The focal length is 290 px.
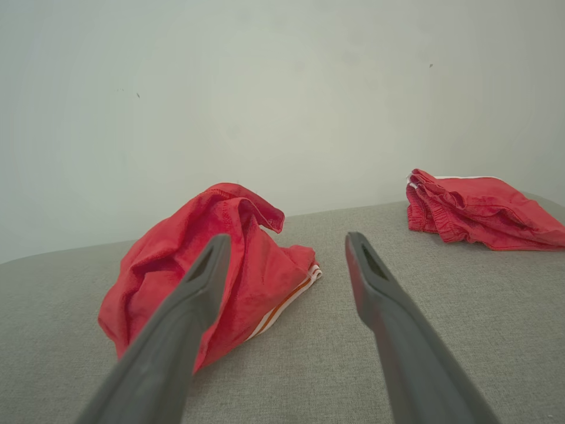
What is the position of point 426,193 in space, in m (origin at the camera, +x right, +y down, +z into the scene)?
(0.183, -0.024, 0.359)

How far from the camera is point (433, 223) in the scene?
350mm

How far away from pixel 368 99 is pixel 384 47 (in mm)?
92

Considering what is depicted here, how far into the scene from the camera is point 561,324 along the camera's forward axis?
207mm

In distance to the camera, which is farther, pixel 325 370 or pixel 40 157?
pixel 40 157

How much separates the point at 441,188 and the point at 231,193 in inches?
9.53

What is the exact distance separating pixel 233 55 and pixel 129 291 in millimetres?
505

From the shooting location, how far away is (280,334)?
253 millimetres

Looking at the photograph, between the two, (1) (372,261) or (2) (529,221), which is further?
(2) (529,221)

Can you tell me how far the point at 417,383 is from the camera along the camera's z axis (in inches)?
2.28

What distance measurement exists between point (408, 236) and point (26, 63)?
0.799 m

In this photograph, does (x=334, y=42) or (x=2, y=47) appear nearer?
(x=334, y=42)

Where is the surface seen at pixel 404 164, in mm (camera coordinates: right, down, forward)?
(259, -102, 608)

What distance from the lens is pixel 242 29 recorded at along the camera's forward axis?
552 mm

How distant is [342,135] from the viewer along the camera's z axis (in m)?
0.600

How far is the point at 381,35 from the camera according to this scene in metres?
0.535

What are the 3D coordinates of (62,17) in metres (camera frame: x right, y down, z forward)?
(-0.419, -0.370, 0.574)

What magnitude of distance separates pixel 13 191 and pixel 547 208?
43.10 inches

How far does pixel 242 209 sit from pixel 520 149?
24.67 inches

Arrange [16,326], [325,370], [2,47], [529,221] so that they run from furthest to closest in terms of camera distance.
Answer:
[2,47]
[16,326]
[529,221]
[325,370]

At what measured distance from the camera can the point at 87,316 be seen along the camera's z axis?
0.327 metres

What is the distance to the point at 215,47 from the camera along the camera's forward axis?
56.6cm

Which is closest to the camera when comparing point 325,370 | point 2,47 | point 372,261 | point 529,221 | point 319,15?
point 372,261
